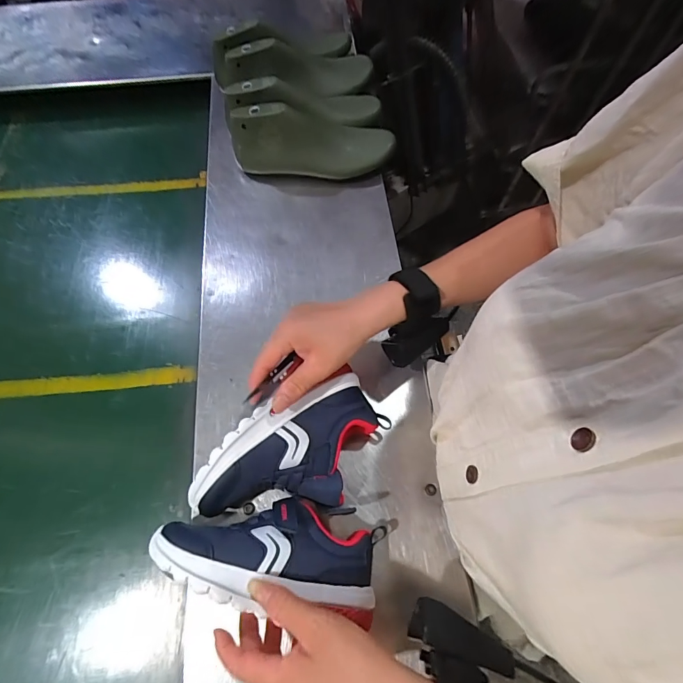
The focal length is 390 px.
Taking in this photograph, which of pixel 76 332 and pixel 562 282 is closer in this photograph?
pixel 562 282

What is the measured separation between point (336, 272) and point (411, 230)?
88.5 cm

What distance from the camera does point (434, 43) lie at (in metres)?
0.714

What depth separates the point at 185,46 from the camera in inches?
28.73

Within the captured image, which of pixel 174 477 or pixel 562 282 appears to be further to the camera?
pixel 174 477

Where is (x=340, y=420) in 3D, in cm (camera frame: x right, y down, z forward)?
(-0.1, 7.7, 38.3)

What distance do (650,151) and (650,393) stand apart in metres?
0.151

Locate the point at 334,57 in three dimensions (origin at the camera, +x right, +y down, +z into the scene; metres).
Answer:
(-0.012, -0.469, 0.643)

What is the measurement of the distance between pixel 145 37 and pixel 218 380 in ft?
2.301

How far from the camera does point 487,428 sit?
0.268m

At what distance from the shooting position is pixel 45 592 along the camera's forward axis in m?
0.390

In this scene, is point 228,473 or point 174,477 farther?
point 174,477

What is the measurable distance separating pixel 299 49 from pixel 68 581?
773mm

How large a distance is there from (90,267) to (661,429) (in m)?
0.650

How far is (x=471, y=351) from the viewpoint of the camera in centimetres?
28.3

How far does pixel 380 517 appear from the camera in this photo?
0.401m

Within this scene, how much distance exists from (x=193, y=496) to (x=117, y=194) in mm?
520

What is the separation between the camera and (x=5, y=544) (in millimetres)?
406

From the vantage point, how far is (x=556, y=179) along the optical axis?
0.278 m

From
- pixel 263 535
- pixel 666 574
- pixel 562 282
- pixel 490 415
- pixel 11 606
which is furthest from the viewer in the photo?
pixel 11 606

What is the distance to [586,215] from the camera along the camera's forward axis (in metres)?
0.295

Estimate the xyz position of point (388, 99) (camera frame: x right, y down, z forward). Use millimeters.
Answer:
(100, -515, 832)

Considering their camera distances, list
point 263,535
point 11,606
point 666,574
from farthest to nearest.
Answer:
point 11,606 > point 263,535 > point 666,574
